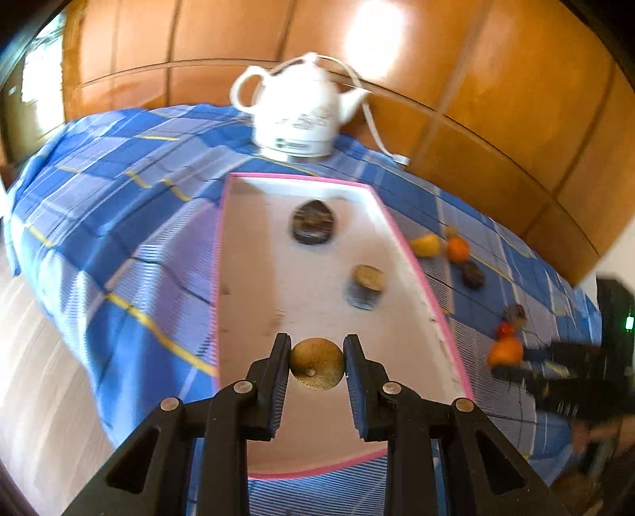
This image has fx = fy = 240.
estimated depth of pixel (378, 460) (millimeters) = 141
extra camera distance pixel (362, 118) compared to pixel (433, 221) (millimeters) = 86
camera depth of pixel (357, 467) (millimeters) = 137
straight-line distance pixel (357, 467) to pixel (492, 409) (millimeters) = 163
